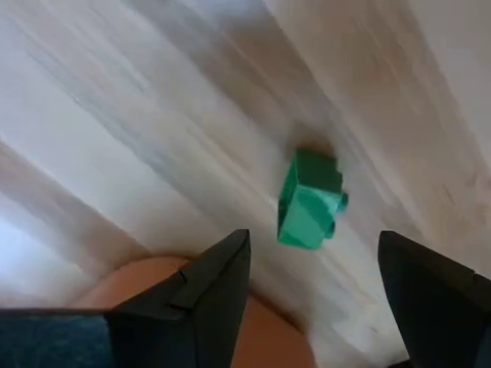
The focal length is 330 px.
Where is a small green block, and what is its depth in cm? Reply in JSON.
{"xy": [312, 199], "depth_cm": 14.0}
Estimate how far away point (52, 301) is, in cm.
21.6
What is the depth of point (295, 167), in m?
0.15
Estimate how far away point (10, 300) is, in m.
0.21
